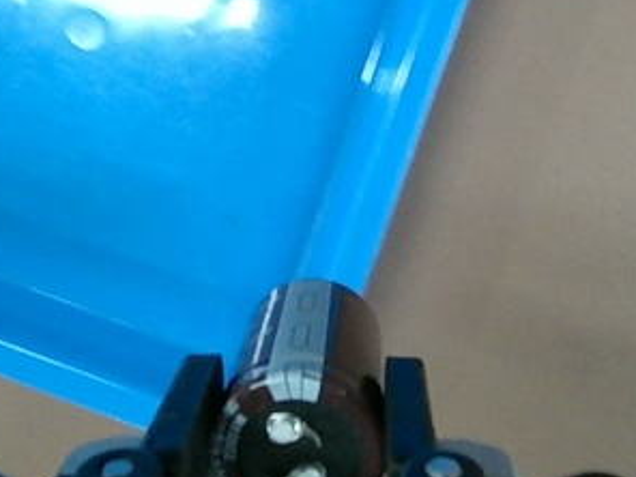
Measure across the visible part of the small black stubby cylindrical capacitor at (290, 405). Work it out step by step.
Actual span ≈ 2.6 cm
Endpoints: (226, 405), (381, 405)
Span in the image = 381 - 226 = 155 px
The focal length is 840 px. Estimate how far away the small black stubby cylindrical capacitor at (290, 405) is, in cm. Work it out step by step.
Depth = focal length × actual span / span in the image = 840 × 2.6 / 155 = 14.1 cm
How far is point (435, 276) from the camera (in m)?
0.34
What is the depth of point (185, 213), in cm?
33.6
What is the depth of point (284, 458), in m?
0.14
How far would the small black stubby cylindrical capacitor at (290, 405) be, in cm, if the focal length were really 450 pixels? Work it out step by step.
Depth = focal length × actual span / span in the image = 450 × 2.6 / 155 = 7.5 cm
